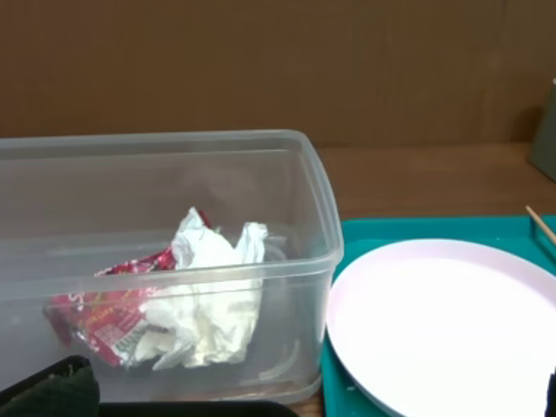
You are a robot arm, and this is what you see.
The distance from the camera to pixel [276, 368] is 11 inches.
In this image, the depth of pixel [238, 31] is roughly 21 inches.
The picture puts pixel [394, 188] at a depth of 20 inches.
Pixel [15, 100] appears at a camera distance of 23 inches.
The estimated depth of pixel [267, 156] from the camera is 15 inches.
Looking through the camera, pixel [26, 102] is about 23 inches away.
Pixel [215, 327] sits 11 inches from the camera.
